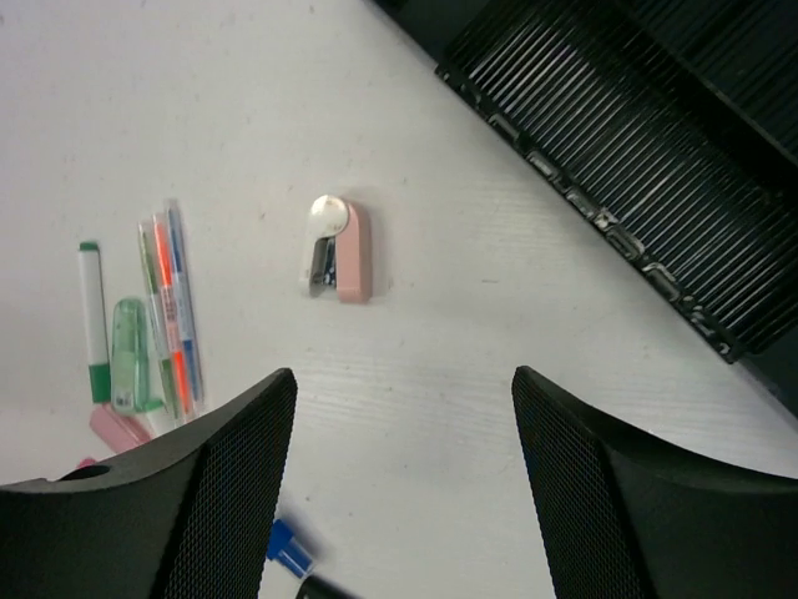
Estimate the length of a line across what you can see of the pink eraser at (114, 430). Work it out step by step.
True span ≈ 2.5 cm
Opposite edges: (105, 440), (129, 417)
Apparent span = √((129 − 105)² + (440 − 417)²) = 33 px
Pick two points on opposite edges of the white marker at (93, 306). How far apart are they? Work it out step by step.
True span ≈ 12.1 cm
Opposite edges: (87, 242), (102, 402)
Apparent span = √((102 − 87)² + (402 − 242)²) = 161 px
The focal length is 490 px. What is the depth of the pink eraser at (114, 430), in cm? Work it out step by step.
Distance from the camera = focal length × true span / apparent span = 490 × 2.5 / 33 = 37.1 cm
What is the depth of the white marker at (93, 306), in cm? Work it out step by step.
Distance from the camera = focal length × true span / apparent span = 490 × 12.1 / 161 = 36.8 cm
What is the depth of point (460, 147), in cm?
29.5
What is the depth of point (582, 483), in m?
0.09
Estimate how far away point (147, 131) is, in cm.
35.0
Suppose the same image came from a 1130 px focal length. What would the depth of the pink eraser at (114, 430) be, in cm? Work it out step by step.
Distance from the camera = focal length × true span / apparent span = 1130 × 2.5 / 33 = 85.6 cm
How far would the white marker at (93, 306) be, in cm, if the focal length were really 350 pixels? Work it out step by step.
Distance from the camera = focal length × true span / apparent span = 350 × 12.1 / 161 = 26.3 cm
